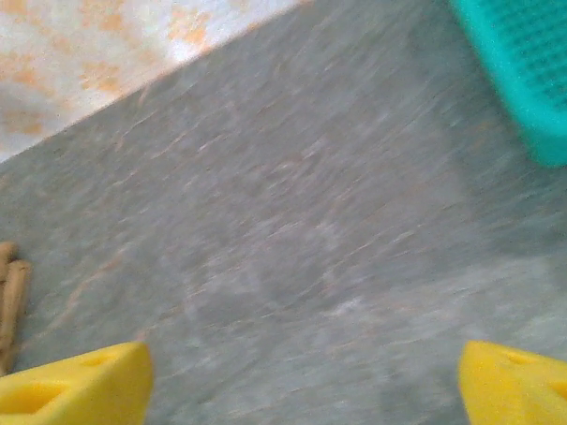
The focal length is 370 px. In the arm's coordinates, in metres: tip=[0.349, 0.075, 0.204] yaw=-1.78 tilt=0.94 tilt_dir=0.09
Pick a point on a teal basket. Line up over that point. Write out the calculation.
Teal basket: pixel (536, 46)
Going straight down, the gripper lands at: (409, 377)
Error right in the image ≈ 0.136 m
Error up in the image ≈ 0.254 m
Image right, in the arm's axes = (cos(yaw), sin(yaw)) = (cos(-1.78), sin(-1.78)) = (-0.208, -0.978)
Image up, in the arm's axes = (-sin(yaw), cos(yaw)) = (0.978, -0.208)
Move = error right · image right + error up · image up = 0.136 · (-0.208, -0.978) + 0.254 · (0.978, -0.208) = (0.220, -0.186) m
New position = tip + move = (0.349, 0.075) + (0.220, -0.186) = (0.569, -0.111) m
Length of the move = √(0.220² + (-0.186)²) = 0.288 m
Already lined up (within 0.02 m)? 0.288 ≥ 0.02, so no
